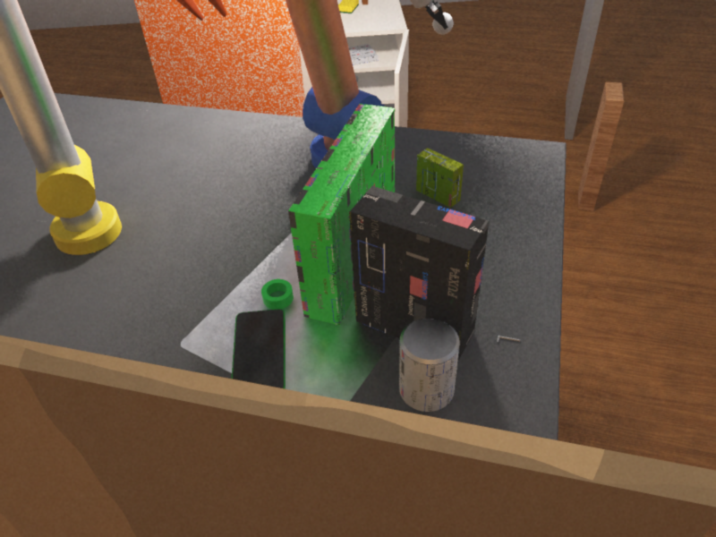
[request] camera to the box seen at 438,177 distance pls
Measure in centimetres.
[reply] Around 112.3 centimetres
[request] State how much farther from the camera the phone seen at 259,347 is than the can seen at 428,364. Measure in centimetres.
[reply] Around 15.4 centimetres
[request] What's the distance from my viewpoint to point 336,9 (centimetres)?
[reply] Around 100.8 centimetres
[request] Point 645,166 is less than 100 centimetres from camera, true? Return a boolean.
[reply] False
